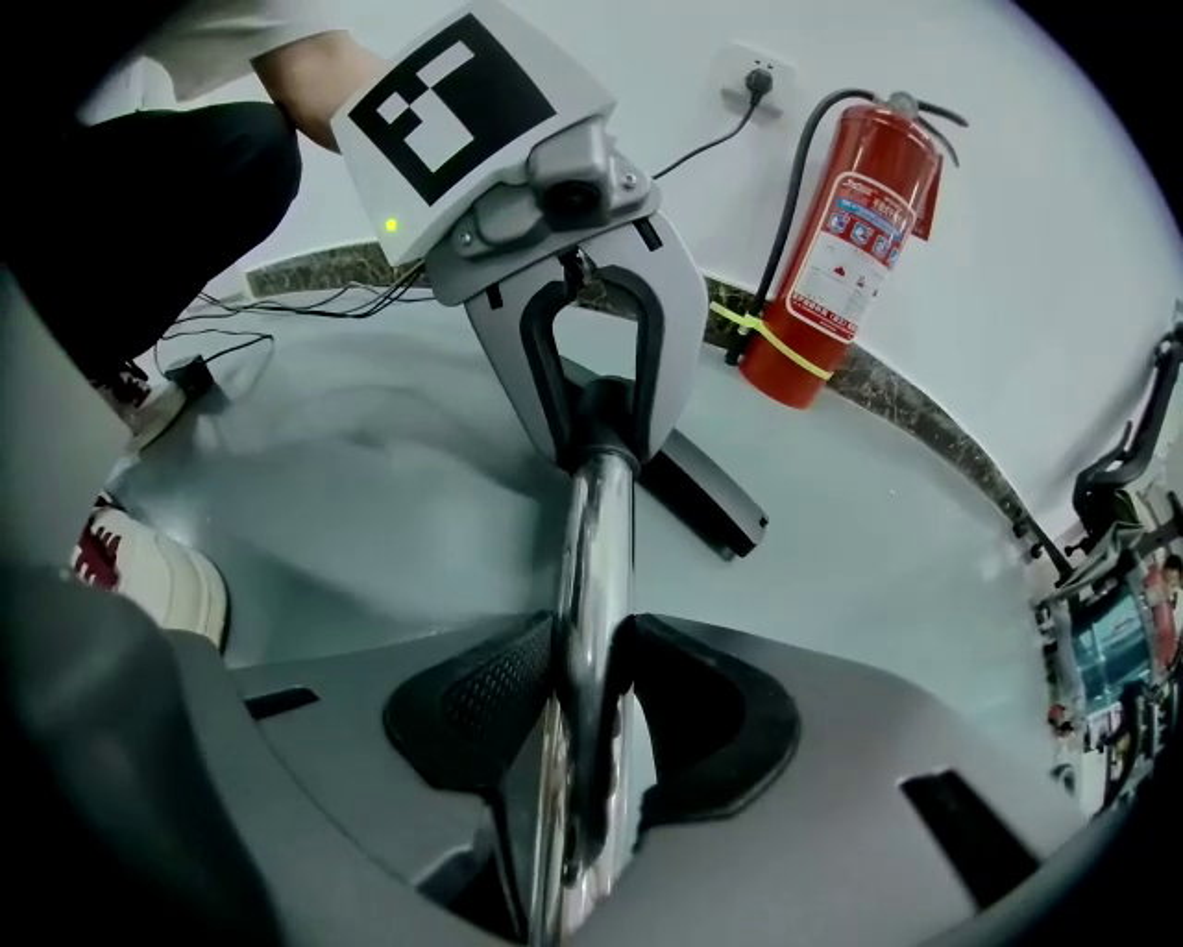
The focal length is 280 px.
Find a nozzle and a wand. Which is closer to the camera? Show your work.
Nozzle: at (712, 494), depth ≈ 17.5 cm
Wand: at (597, 553), depth ≈ 11.4 cm
Comparison: 11.4 < 17.5
Closer to the camera: wand
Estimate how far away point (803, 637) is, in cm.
15.6
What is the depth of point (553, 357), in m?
0.14
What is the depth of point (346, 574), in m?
0.13
